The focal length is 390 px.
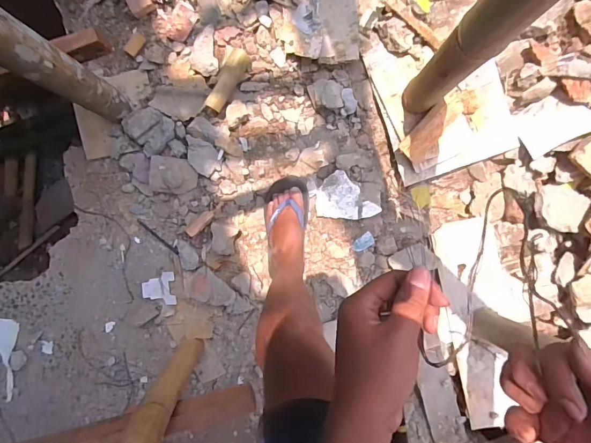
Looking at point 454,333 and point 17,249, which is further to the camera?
point 17,249

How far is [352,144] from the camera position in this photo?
0.97m

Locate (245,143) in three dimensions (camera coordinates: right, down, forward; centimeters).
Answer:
(-12.2, -19.3, 97.1)

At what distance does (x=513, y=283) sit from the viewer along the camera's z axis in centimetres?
98.3

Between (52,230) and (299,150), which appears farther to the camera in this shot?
(52,230)

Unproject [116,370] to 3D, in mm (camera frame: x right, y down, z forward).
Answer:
(-478, 398, 1048)

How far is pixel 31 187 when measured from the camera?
1913 millimetres

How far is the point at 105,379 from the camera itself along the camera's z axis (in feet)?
3.42

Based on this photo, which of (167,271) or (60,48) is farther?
(167,271)

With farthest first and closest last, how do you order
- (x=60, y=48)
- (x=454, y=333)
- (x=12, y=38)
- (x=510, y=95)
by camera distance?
(x=454, y=333) > (x=510, y=95) > (x=60, y=48) > (x=12, y=38)

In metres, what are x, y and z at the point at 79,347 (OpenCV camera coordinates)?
(-0.573, 0.334, 1.041)

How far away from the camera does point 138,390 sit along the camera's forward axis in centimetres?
106.1

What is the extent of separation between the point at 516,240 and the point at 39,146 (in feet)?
6.84

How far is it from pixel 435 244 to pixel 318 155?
0.37m

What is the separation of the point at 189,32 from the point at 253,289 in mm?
656

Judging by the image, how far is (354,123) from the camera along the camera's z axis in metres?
0.97

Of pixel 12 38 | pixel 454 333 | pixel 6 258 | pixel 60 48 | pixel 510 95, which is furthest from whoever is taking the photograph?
pixel 6 258

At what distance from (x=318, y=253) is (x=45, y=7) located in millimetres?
893

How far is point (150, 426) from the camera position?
0.64 metres

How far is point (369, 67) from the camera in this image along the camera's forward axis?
91.3cm

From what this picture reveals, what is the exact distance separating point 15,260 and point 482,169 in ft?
6.67

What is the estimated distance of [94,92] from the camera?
786 millimetres

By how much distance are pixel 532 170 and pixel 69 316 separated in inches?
47.43
